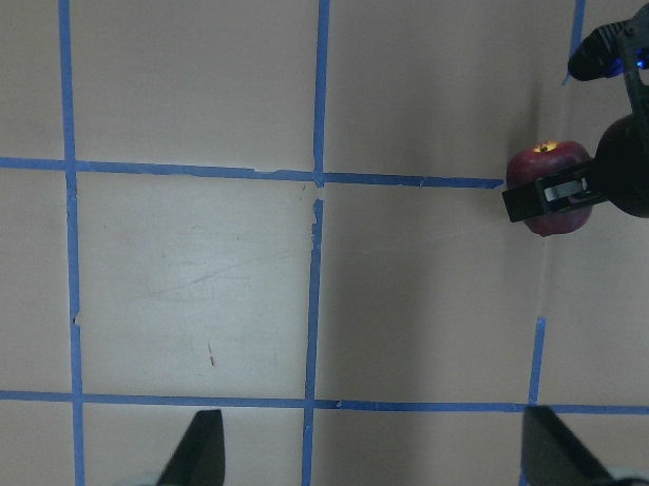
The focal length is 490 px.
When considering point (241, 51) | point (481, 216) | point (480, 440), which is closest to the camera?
point (241, 51)

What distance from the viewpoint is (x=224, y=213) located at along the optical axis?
0.485 m

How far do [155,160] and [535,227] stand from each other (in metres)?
0.368

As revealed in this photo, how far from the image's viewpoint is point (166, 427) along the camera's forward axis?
519 mm

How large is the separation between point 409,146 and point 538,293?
20.4 centimetres

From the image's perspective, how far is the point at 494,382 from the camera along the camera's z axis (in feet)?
1.704

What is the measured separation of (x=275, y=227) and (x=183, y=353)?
16.3 cm

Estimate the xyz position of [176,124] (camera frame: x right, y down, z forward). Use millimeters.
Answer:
(-141, -113, 470)

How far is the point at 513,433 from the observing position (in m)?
0.529

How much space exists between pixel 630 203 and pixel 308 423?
0.368 meters

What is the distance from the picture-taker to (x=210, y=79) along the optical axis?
464 millimetres

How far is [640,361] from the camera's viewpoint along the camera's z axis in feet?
1.705

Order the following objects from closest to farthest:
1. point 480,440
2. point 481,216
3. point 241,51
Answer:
point 241,51 < point 481,216 < point 480,440

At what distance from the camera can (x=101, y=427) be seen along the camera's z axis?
0.518m

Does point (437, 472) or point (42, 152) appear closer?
point (42, 152)

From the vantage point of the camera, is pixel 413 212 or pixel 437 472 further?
pixel 437 472

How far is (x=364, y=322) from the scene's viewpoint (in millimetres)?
506

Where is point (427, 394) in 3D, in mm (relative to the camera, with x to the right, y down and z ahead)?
(110, 162, 520)

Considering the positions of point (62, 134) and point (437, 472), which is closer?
point (62, 134)

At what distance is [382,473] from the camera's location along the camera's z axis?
0.533 meters

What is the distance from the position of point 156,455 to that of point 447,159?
1.423 feet

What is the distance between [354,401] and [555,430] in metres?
0.412

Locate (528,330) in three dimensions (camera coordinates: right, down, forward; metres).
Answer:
(0.214, 0.092, 0.511)
